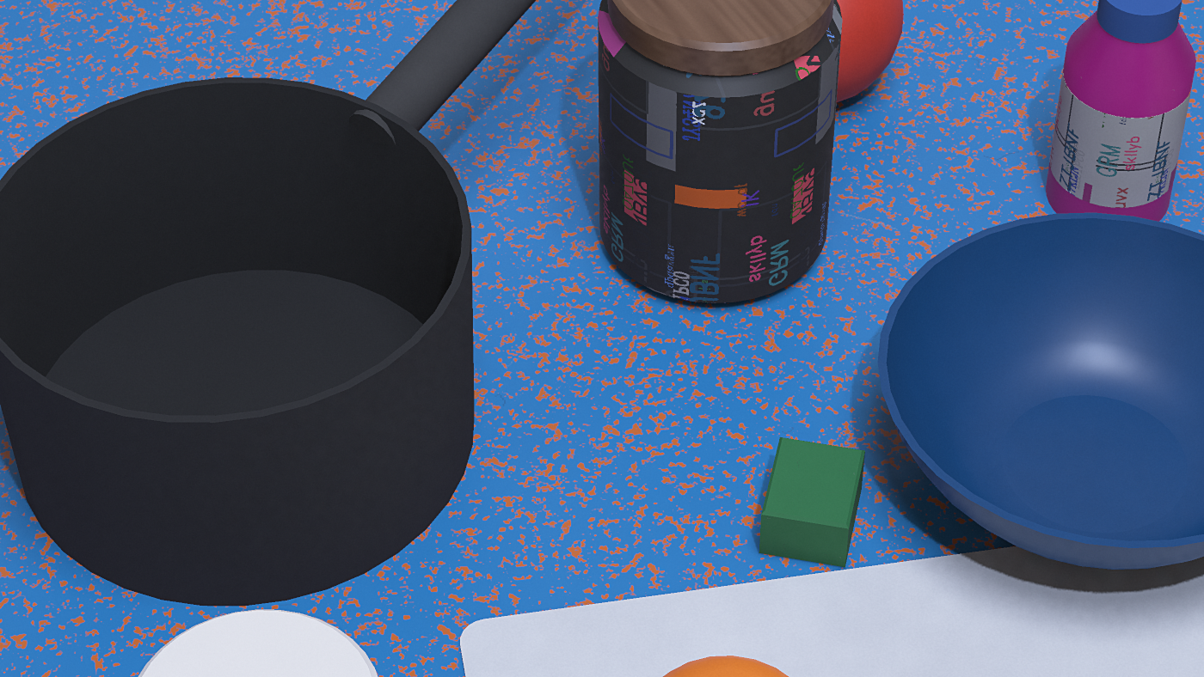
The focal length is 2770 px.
How far is the pot at (243,310) from me, looking through this camera?
The pot at (243,310) appears at a camera distance of 104.3 cm.

Along the viewing direction, how far away is the block at (812,502)?
In this image, the depth of the block at (812,502) is roughly 95.0 cm.

Give me the depth of the bottle at (1121,111).
By my estimate, the bottle at (1121,111) is 103.1 cm from the camera.

Depth of the bowl at (1059,385) from the viewer?
Measured from the camera, the bowl at (1059,385) is 101.0 cm away.

